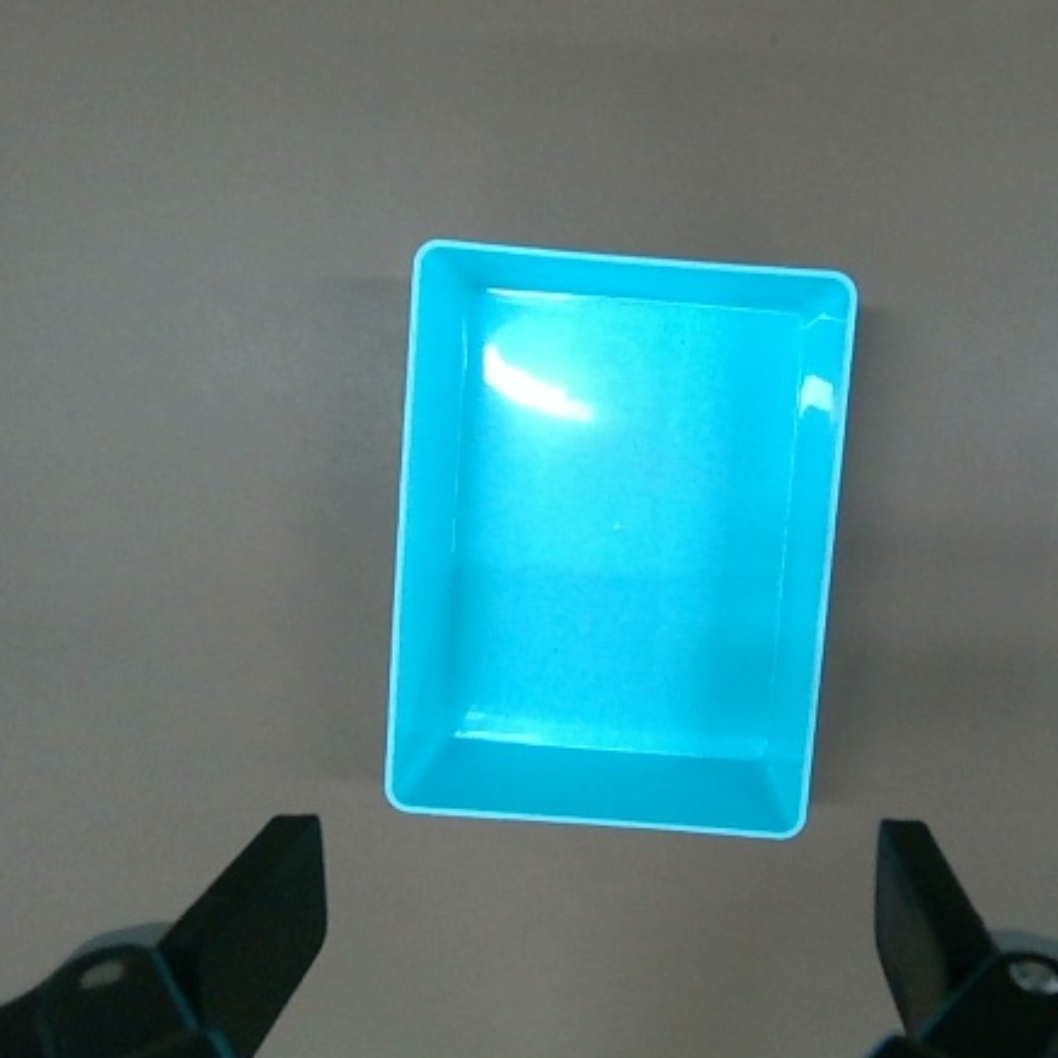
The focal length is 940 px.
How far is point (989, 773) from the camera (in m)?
0.633
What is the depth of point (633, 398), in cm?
61.3
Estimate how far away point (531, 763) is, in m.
0.605
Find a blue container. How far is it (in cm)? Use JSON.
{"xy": [628, 422], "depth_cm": 61.5}
